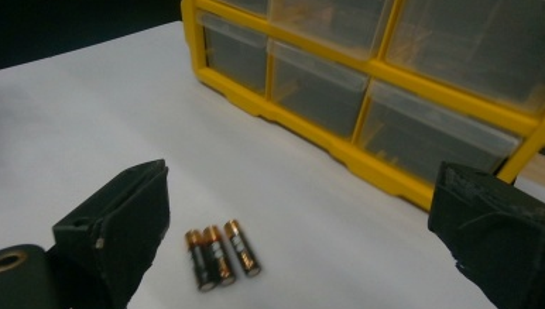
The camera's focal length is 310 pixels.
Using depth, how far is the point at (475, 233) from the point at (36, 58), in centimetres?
65.0 cm
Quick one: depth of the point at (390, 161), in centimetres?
30.7 cm
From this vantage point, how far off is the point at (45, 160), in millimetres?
321 mm
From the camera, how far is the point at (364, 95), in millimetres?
287 mm
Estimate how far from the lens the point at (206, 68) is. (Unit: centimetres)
43.7 cm
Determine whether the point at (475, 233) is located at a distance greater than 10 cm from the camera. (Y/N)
N
